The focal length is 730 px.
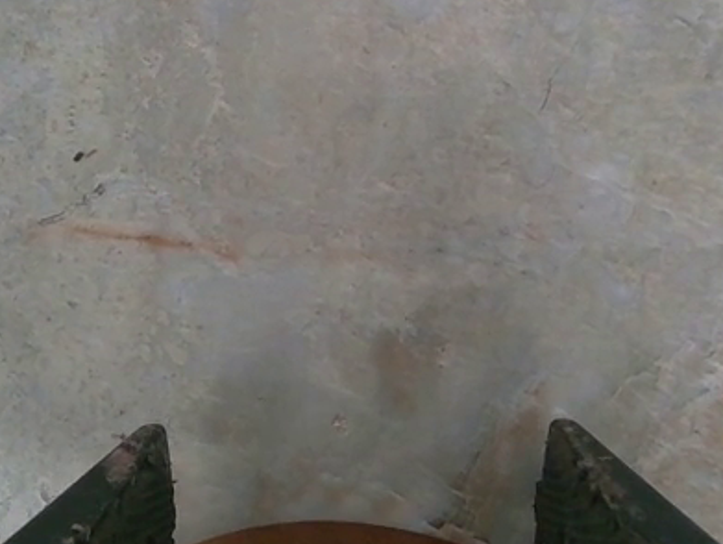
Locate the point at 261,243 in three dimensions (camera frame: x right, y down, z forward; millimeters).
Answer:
(-14, -4, 104)

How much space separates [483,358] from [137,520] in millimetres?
48

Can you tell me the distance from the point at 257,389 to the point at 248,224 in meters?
0.024

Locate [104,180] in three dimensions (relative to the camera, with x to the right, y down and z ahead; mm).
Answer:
(-38, -14, 106)

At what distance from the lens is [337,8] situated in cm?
9.9

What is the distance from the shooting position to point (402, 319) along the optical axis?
0.102 m

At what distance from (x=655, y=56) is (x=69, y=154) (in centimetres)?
8.4

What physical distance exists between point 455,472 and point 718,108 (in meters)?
0.060

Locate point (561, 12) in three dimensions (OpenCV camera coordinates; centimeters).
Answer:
(2.7, -3.5, 9.5)

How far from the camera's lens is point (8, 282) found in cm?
11.0

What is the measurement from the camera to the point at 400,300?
0.334 feet

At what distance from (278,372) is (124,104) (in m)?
0.045

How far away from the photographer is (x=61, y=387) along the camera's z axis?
0.111 m

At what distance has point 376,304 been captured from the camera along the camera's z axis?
4.03 inches

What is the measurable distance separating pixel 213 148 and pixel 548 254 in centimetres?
4.9

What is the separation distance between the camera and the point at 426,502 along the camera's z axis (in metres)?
0.104

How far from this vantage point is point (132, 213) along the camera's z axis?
0.106 metres

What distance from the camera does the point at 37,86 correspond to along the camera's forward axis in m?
0.106
